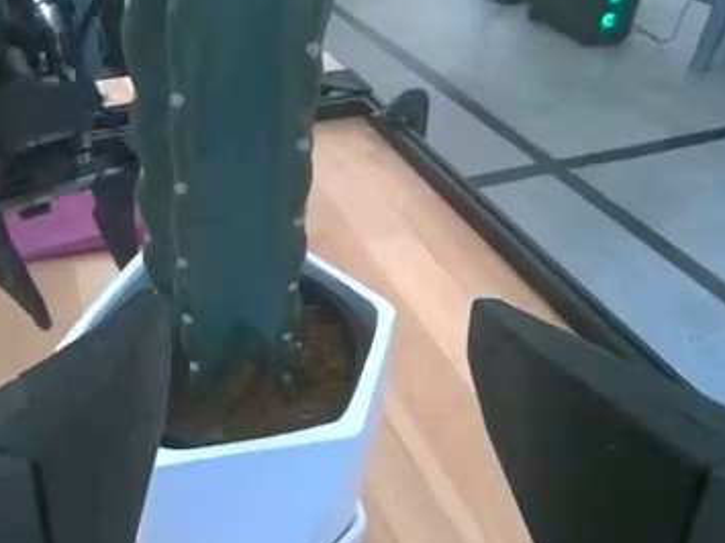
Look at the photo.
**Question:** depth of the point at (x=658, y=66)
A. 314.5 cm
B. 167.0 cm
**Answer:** A. 314.5 cm

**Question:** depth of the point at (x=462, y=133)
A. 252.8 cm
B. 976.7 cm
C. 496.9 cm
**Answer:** A. 252.8 cm

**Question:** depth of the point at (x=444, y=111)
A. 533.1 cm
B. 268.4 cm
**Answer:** B. 268.4 cm

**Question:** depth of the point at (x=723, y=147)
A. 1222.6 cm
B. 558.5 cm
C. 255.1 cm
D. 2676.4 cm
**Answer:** C. 255.1 cm

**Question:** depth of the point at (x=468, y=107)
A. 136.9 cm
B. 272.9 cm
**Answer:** B. 272.9 cm

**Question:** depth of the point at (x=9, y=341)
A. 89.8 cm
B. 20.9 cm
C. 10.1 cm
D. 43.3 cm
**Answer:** D. 43.3 cm

